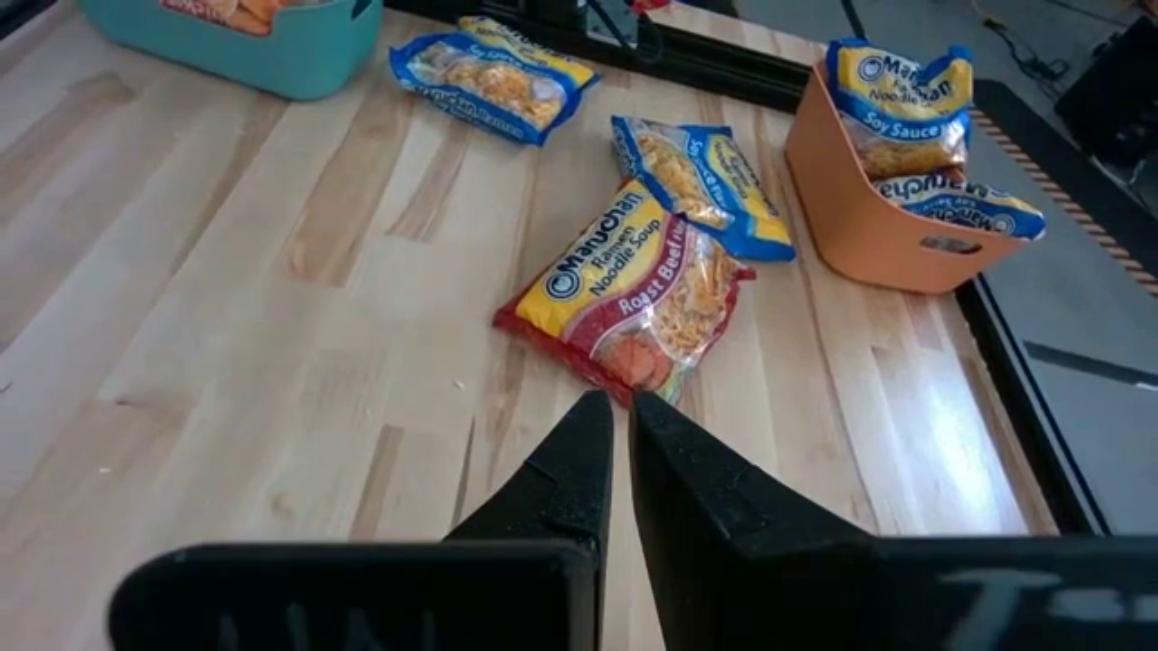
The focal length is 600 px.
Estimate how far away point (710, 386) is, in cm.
36.0
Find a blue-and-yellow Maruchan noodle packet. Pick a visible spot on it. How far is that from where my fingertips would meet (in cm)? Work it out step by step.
Where the fingertips would meet: at (629, 428), depth ≈ 10.9 cm
Blue-and-yellow Maruchan noodle packet: at (493, 78), depth ≈ 44.9 cm
Ahead = object depth − fingertip depth = 44.9 − 10.9 = 34.0 cm
Right of the fingertips ≈ -7.1 cm
Down from the fingertips ≈ -20.7 cm
Distance = √(ahead² + right² + down²) = √(34.0² + (-7.1)² + (-20.7)²) = 40.4 cm
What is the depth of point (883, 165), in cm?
49.5
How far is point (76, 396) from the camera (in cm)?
26.9
